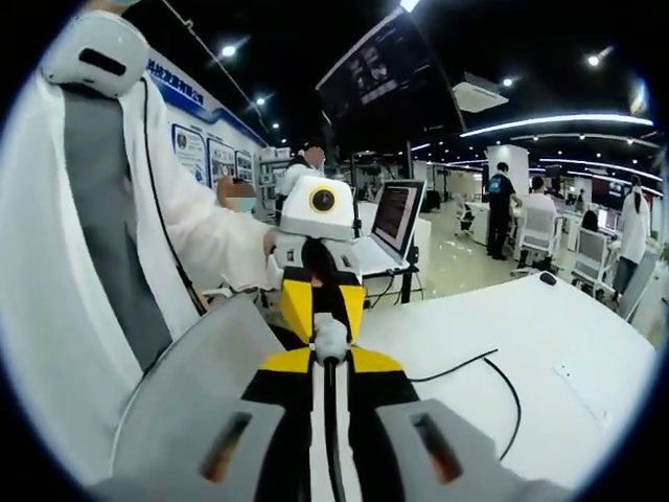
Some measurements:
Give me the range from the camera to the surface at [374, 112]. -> 58.3 centimetres
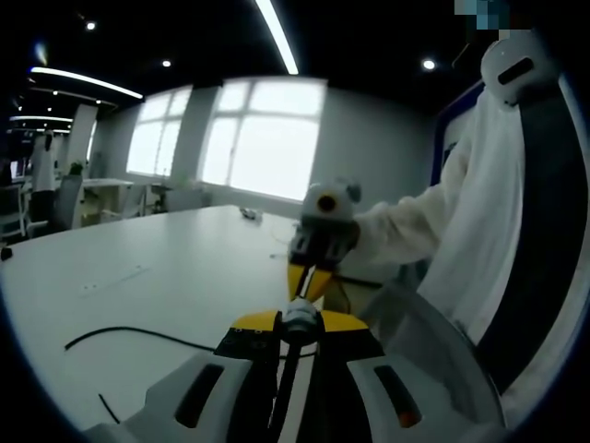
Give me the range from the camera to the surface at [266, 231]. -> 135.2 centimetres
